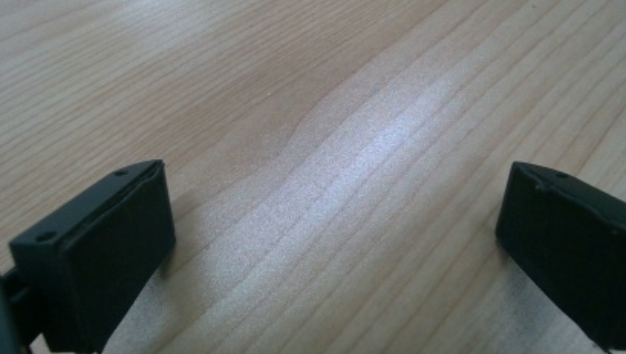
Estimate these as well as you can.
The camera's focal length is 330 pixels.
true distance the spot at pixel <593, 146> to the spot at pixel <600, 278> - 2.7in.
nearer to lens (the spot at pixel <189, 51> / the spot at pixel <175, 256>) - The spot at pixel <175, 256>.
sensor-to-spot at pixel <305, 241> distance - 3.7in.
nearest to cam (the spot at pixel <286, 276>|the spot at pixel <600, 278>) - The spot at pixel <600, 278>.
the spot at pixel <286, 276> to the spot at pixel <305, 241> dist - 0.4in.
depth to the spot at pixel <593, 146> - 4.3in.
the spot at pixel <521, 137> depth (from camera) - 4.3in.
